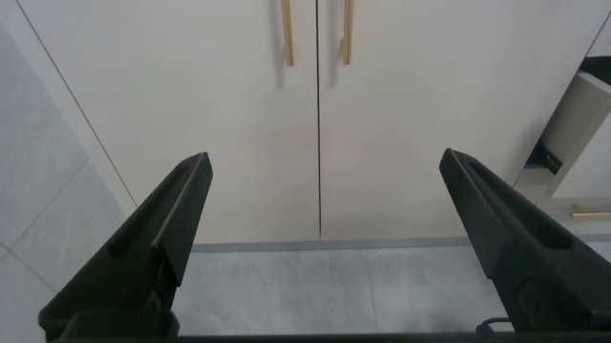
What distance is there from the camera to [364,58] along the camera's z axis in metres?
0.423

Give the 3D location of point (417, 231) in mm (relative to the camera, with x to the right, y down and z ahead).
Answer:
(250, 120, 669)

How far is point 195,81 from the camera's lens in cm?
44.3

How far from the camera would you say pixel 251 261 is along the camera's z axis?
775mm

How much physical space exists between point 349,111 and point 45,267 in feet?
1.651

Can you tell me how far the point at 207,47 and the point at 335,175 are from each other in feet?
0.973

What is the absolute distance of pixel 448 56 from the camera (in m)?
0.421

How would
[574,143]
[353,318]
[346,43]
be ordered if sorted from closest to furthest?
[346,43]
[574,143]
[353,318]

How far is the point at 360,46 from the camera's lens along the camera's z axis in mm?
412

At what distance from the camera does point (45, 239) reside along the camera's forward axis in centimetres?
44.9

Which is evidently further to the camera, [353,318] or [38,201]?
[353,318]

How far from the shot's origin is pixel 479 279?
28.28 inches

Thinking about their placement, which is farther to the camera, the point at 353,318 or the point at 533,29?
the point at 353,318

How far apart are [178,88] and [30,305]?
363 millimetres

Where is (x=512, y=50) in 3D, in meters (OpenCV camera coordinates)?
(0.286, -0.170, 0.416)

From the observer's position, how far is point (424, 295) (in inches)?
27.35

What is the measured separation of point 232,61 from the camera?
42.4cm

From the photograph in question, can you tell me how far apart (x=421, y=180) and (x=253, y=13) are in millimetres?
400

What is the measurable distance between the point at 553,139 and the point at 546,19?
0.207 metres

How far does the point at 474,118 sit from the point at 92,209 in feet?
2.147

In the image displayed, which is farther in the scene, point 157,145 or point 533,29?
point 157,145

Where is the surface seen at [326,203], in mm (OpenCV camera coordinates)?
(49, 55, 614)

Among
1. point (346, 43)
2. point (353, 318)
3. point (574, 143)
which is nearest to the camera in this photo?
point (346, 43)
